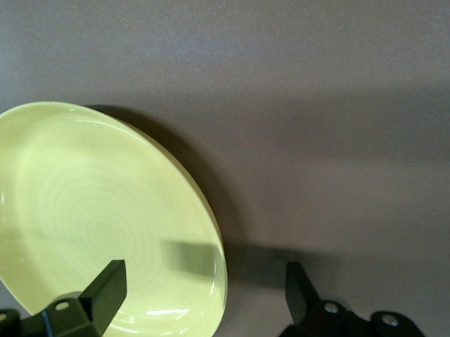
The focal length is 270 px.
Work out how far left or right the yellow plate at <91, 218> is from the claw. Use meters. Return JSON. Count left as positive.
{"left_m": 0.078}
Determine the axial distance between the fingertips and the yellow plate at <91, 218>. Use meters. Return JSON.
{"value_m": 0.018}
